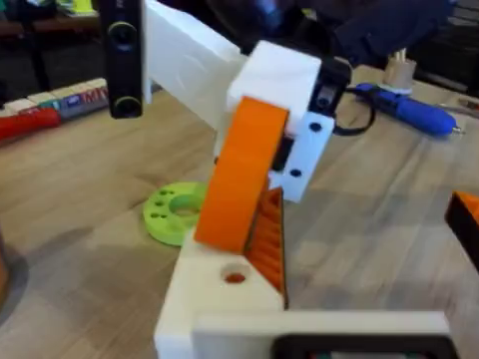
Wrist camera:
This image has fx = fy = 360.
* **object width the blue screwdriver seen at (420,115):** 4.3cm
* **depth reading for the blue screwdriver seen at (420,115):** 64.9cm
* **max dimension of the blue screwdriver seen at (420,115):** 17.8cm
